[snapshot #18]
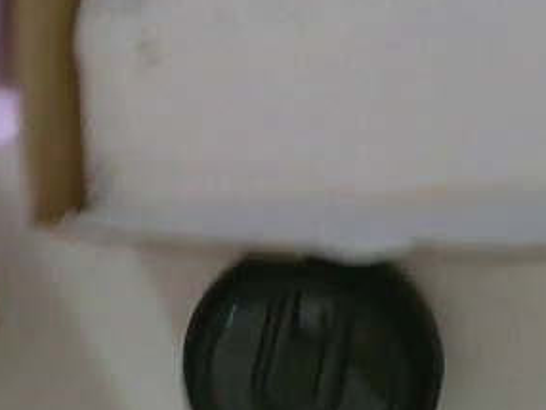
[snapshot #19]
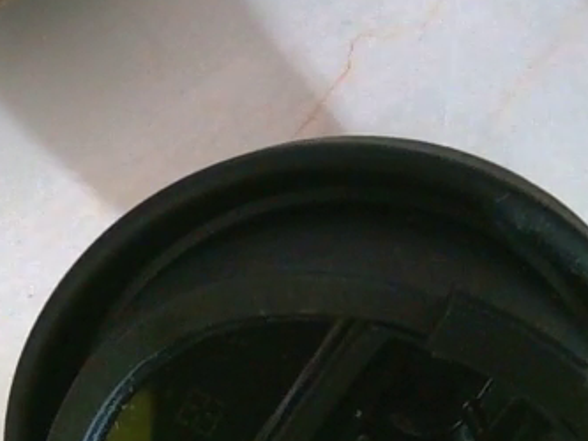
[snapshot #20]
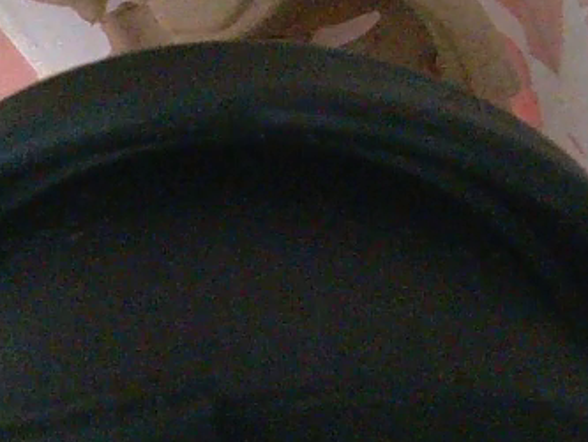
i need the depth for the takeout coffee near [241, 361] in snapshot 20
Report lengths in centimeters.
4.9 centimetres
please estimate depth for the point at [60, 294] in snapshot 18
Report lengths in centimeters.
29.7 centimetres
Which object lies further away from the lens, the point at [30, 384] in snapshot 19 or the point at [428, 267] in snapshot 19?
the point at [30, 384] in snapshot 19
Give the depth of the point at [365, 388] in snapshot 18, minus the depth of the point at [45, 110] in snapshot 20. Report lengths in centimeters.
17.7 centimetres
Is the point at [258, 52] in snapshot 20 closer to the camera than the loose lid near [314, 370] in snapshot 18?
yes
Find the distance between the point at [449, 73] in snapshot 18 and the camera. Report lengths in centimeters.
23.0 centimetres
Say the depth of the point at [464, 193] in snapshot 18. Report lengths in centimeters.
22.8 centimetres
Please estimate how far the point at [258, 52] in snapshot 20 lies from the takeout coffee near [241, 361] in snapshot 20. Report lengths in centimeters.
3.0 centimetres
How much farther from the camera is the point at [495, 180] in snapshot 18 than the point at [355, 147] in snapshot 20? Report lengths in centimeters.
16.7 centimetres
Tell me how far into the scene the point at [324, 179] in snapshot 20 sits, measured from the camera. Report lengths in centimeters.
6.3 centimetres
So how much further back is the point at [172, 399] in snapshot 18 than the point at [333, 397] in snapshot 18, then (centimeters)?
4.9 centimetres
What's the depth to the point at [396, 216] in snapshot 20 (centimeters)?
6.2 centimetres
